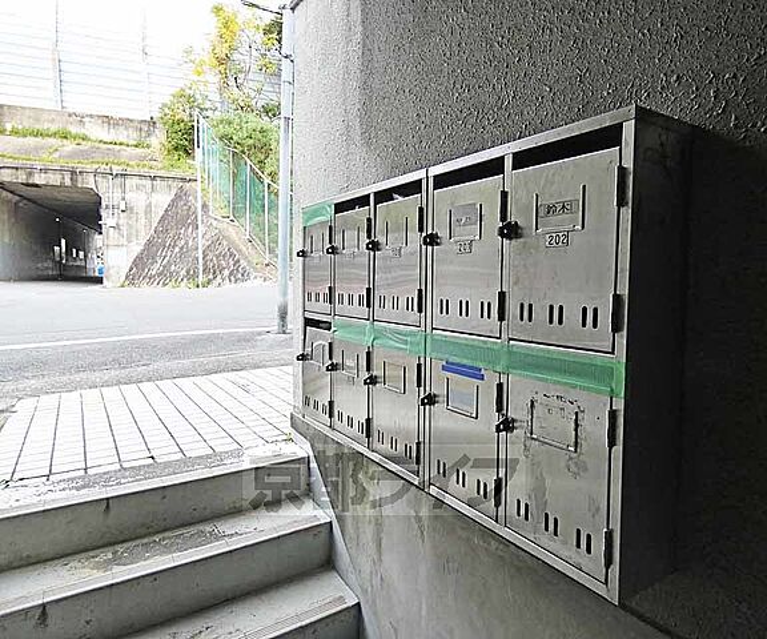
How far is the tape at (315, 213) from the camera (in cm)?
152.1
